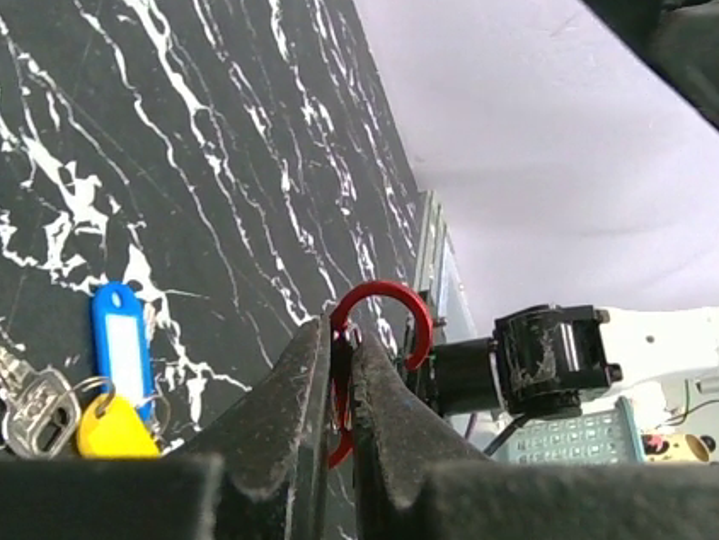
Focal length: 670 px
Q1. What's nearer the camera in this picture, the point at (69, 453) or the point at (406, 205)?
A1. point at (69, 453)

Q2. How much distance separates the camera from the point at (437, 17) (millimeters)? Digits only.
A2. 677

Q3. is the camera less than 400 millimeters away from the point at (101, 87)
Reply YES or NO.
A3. YES.

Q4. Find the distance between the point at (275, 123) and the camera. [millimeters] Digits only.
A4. 386

